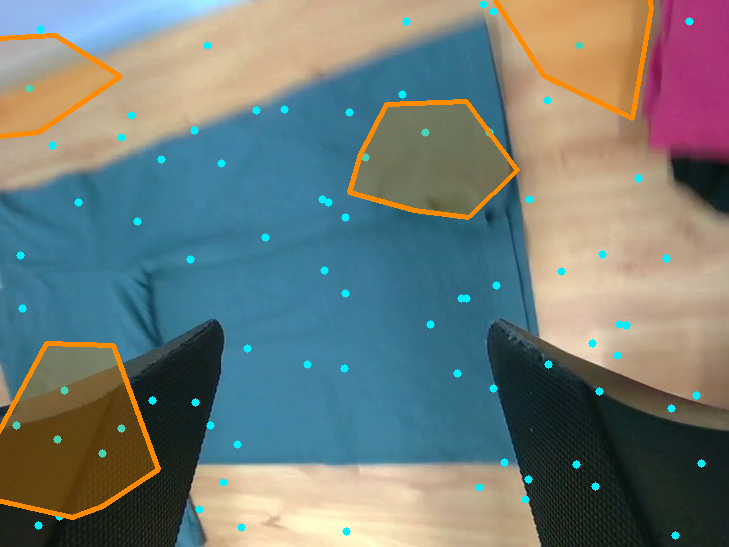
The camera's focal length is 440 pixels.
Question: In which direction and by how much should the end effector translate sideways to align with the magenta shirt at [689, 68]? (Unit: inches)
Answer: 7.1 inches right.

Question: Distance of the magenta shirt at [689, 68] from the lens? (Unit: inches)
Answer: Its depth is about 9.3 inches.

